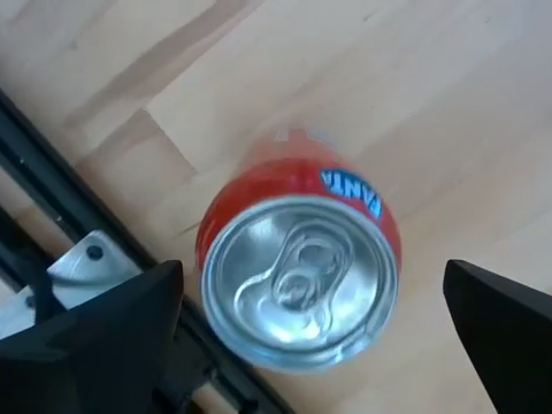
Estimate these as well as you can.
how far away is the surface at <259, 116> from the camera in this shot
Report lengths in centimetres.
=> Approximately 20.9 centimetres.
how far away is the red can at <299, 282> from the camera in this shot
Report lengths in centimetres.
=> Approximately 10.0 centimetres.
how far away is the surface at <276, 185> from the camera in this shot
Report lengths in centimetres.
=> Approximately 9.6 centimetres.
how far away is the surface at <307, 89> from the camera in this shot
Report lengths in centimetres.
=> Approximately 20.3 centimetres.
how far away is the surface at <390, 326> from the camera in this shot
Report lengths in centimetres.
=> Approximately 24.8 centimetres.
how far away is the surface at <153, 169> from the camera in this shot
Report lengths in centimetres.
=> Approximately 22.2 centimetres.
